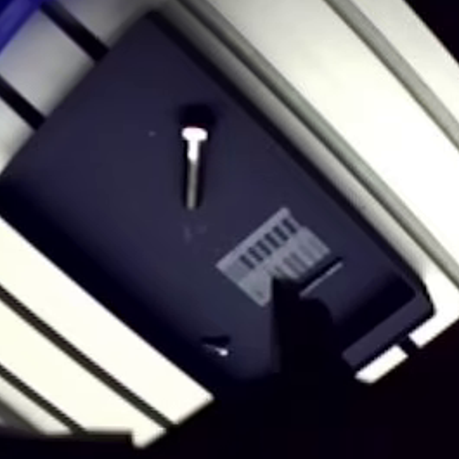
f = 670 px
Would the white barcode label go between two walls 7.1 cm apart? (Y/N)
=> Y
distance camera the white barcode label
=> 35.0 cm
